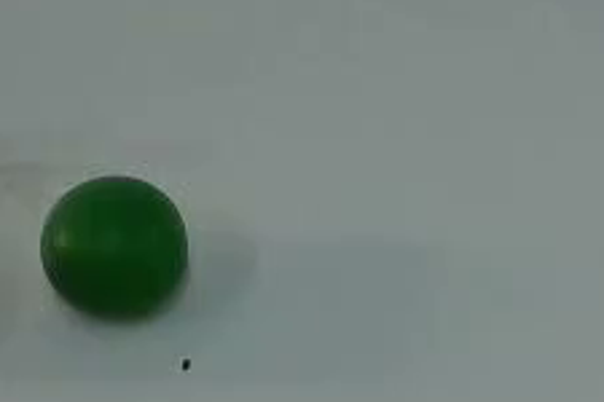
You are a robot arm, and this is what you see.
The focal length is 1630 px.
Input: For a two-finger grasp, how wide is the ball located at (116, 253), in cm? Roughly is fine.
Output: That'd be about 4 cm.
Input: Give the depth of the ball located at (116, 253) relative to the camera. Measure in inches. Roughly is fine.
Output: Roughly 19 in from the viewpoint.
